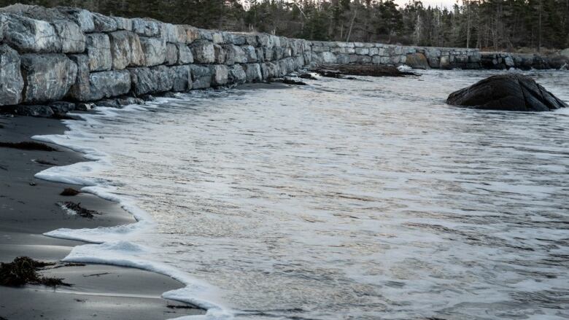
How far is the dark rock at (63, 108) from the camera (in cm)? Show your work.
Opposite edges: (48, 105), (75, 105)
Actual size ≈ 34.9 cm
Apparent size = 75 − 48 = 27 px
Focal length ≈ 640 px
Distance from the camera = focal length × actual size / apparent size = 640 × 34.9 / 27 = 827.3 cm
